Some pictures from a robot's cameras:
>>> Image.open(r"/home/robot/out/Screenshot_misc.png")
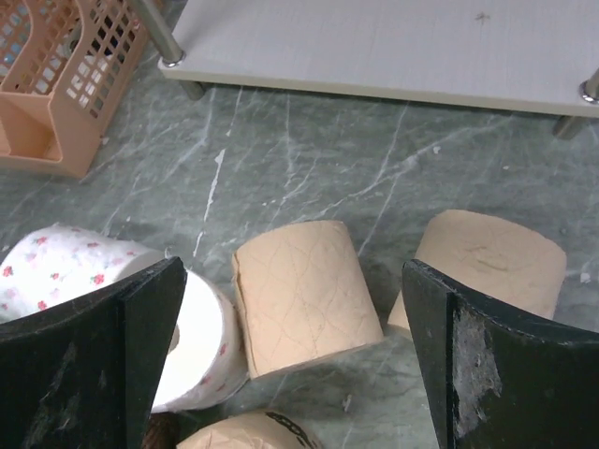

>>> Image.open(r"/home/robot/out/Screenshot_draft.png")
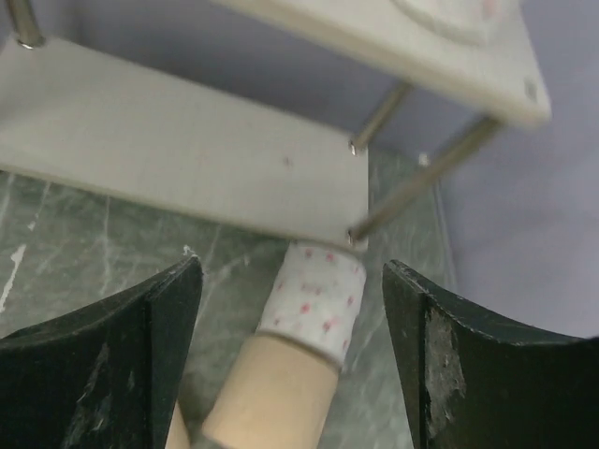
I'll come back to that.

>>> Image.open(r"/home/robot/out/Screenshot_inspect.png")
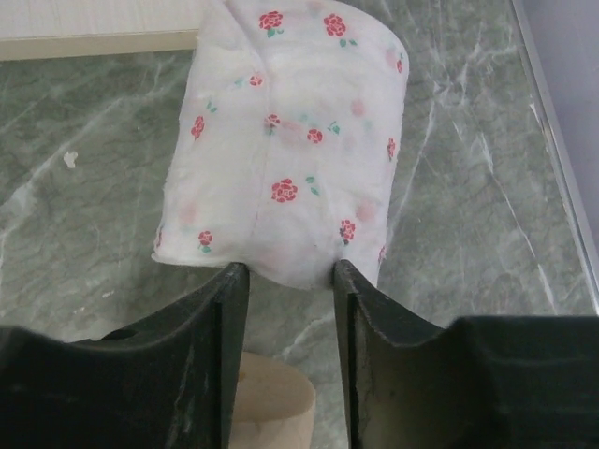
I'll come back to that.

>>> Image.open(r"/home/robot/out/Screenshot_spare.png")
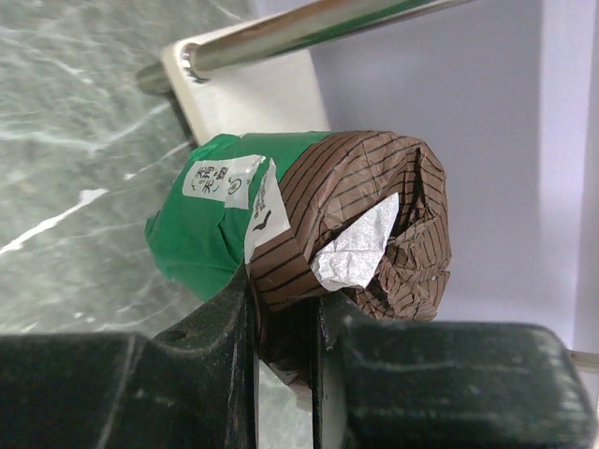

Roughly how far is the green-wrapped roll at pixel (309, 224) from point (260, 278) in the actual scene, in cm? 2.2
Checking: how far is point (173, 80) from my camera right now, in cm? 28.6
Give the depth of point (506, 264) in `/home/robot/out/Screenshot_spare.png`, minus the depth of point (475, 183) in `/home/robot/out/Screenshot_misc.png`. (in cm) 11.6
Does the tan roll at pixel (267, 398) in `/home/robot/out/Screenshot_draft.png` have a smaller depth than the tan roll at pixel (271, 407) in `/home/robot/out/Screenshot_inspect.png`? No.
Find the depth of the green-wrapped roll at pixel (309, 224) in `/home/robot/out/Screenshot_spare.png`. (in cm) 11.4
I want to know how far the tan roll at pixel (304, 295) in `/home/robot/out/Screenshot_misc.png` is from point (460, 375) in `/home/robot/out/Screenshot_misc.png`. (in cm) 19.2
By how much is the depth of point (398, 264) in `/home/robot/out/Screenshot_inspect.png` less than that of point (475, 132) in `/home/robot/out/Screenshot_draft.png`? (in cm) 5.5
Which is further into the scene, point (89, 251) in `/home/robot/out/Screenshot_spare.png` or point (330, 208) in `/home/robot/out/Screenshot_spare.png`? point (89, 251) in `/home/robot/out/Screenshot_spare.png`
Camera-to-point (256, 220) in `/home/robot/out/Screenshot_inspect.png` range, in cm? 14.3
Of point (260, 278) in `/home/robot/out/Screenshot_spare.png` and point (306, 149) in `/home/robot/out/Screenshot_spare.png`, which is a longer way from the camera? point (306, 149) in `/home/robot/out/Screenshot_spare.png`
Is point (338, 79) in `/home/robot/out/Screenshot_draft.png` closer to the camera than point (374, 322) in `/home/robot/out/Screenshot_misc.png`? No.
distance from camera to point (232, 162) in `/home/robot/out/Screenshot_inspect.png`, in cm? 14.4
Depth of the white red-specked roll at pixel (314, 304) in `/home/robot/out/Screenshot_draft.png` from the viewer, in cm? 41.8
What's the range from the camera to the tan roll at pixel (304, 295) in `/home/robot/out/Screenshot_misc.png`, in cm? 28.0
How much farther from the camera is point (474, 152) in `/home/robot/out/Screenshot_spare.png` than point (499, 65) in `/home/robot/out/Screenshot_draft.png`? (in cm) 17.7
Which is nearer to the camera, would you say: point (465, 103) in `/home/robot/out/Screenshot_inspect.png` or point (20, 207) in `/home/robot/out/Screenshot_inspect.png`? point (20, 207) in `/home/robot/out/Screenshot_inspect.png`
